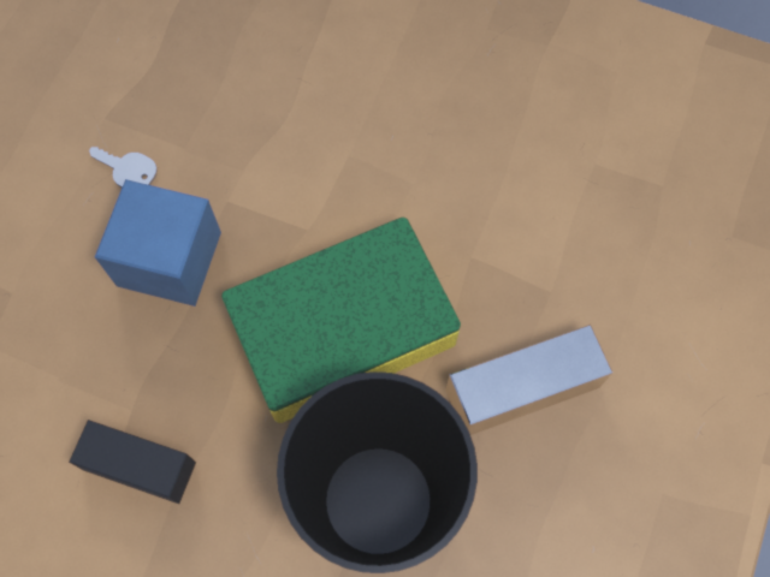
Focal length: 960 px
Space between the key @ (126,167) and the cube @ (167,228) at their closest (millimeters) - 15 millimeters
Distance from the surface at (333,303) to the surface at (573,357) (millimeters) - 127 millimeters
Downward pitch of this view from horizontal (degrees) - 70 deg
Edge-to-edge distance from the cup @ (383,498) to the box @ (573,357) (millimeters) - 23 millimeters
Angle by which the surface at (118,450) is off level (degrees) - 0 deg
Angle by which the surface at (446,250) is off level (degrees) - 0 deg
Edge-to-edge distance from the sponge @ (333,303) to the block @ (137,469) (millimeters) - 46 millimeters
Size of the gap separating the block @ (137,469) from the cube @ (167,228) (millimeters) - 79 millimeters
